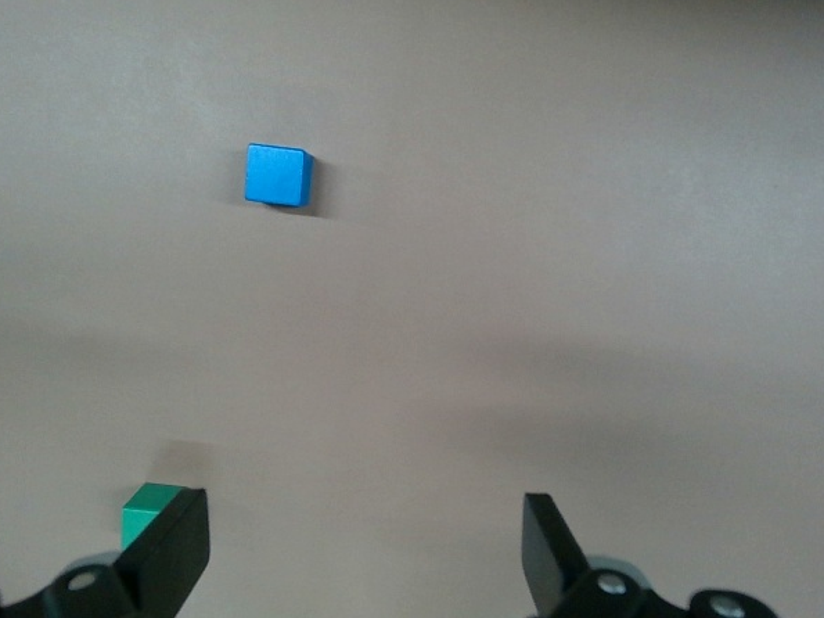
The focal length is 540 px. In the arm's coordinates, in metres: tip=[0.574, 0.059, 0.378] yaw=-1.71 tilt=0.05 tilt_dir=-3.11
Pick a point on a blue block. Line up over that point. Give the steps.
Blue block: pixel (279, 171)
Going straight down, the gripper lands at: (388, 308)
Offset right in the picture ≈ -0.092 m
Offset up in the picture ≈ 0.131 m
Picture right, in the arm's axes = (cos(yaw), sin(yaw)) = (cos(-1.71), sin(-1.71)) = (-0.139, -0.990)
Picture up, in the arm's axes = (-sin(yaw), cos(yaw)) = (0.990, -0.139)
Move = offset right · picture right + offset up · picture up = -0.092 · (-0.139, -0.990) + 0.131 · (0.990, -0.139) = (0.142, 0.073) m
Target = tip + move = (0.574, 0.059) + (0.142, 0.073) = (0.716, 0.132) m
Length of the move = √(0.142² + 0.073²) = 0.160 m
Lined up to begin with (within 0.02 m)? 0.160 ≥ 0.02, so no
